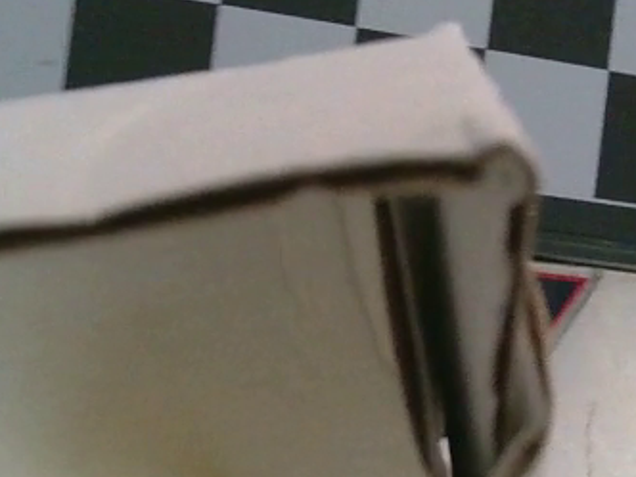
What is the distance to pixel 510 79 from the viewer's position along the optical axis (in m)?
0.226

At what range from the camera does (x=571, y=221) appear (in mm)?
227

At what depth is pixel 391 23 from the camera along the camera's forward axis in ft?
0.730

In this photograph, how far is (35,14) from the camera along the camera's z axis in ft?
0.695

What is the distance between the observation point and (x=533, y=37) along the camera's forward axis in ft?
0.745

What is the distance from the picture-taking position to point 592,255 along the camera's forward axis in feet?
0.746

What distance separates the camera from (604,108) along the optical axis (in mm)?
229

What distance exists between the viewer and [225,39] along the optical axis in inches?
8.54

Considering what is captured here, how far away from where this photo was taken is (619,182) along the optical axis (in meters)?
0.229
